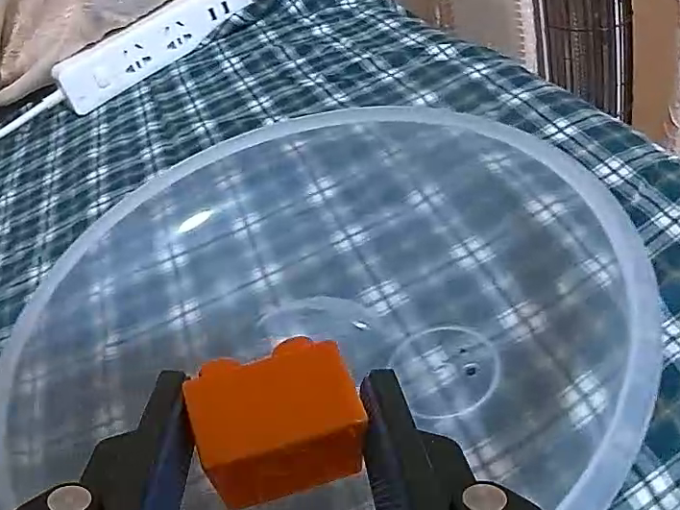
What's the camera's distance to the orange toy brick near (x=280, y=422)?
10.3 centimeters from the camera.

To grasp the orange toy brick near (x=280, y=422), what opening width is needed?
Approximately 3.1 centimeters.

